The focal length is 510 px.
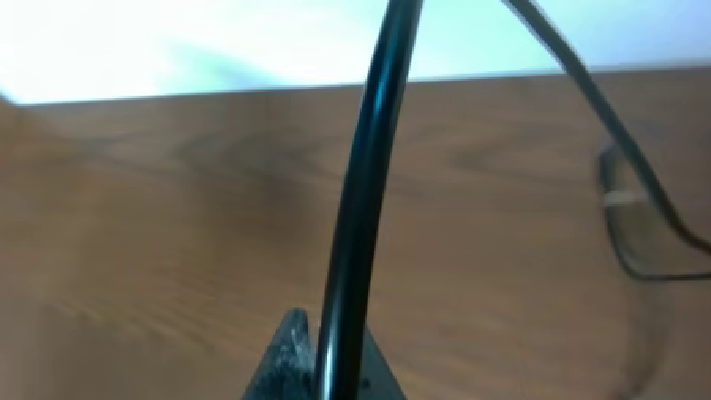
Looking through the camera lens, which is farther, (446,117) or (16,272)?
(16,272)

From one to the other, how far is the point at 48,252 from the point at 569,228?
70.8cm

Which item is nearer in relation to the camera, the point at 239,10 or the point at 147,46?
the point at 239,10

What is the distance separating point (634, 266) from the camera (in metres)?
0.44

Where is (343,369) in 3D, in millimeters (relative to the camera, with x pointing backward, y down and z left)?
(-65, 21, 2)

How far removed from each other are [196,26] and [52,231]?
0.41 meters

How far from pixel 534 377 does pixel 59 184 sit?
2.464 feet

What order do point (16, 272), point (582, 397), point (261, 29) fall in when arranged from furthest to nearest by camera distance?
1. point (16, 272)
2. point (261, 29)
3. point (582, 397)

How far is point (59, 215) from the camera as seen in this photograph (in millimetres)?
767

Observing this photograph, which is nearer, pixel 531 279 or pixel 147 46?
pixel 531 279

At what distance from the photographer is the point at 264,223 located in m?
0.61

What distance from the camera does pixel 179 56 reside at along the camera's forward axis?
2.232 feet

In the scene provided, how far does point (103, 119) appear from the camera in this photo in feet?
2.75

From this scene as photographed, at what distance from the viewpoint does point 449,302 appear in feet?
1.59

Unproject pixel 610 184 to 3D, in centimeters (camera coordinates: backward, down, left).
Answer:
(-47.6, -1.5, -22.6)

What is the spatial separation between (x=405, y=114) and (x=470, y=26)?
125 mm

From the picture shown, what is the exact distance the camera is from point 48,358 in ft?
2.12

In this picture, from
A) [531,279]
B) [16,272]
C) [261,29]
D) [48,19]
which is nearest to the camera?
[531,279]

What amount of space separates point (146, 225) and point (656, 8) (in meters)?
0.62

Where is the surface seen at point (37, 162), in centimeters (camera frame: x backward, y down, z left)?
(-86.4, -6.7, 56.8)

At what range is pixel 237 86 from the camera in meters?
0.72

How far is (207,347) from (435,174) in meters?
0.31

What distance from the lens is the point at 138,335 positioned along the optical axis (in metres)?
0.60
